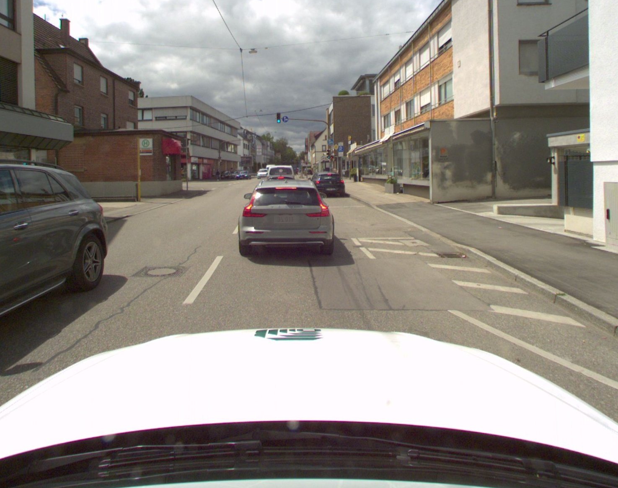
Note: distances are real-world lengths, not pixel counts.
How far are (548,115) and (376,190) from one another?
1080 centimetres

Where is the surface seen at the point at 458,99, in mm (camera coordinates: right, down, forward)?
(7407, -7085, 19791)

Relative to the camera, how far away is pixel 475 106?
18.0m

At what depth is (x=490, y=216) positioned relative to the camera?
12.7 meters

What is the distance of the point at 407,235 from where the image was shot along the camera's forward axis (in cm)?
1040

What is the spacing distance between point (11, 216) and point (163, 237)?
21.0ft

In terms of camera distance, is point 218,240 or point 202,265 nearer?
point 202,265

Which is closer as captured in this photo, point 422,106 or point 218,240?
point 218,240

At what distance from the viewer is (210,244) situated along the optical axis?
9145 mm

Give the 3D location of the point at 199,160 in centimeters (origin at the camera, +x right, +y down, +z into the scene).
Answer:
(-1703, -1268, 6075)

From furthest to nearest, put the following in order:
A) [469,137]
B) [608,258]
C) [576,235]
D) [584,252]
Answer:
[469,137] → [576,235] → [584,252] → [608,258]

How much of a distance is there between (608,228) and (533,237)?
149 cm

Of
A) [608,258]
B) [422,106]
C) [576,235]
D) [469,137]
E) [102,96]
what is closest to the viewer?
[608,258]

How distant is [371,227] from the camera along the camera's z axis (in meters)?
11.9

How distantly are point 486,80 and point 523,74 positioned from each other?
1510 mm

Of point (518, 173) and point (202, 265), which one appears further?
point (518, 173)

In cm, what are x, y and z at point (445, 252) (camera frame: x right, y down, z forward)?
(267, 13, 840)

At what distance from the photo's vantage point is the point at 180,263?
7.43 metres

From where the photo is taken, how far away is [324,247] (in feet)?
25.7

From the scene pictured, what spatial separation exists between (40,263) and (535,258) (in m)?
7.27

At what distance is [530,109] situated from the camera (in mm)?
16602

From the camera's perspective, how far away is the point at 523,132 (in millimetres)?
16739

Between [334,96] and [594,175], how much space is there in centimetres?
4776
